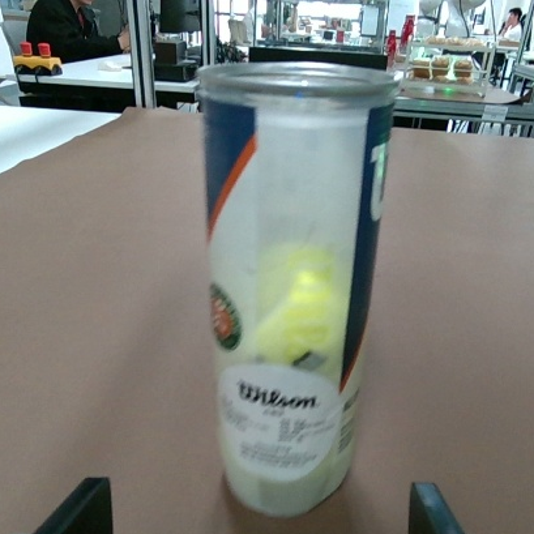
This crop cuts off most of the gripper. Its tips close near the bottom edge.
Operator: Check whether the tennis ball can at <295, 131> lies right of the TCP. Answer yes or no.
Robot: Yes.
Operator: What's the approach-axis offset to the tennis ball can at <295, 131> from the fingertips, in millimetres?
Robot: Roughly 6 millimetres.
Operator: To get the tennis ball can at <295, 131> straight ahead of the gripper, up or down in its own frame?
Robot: Up.
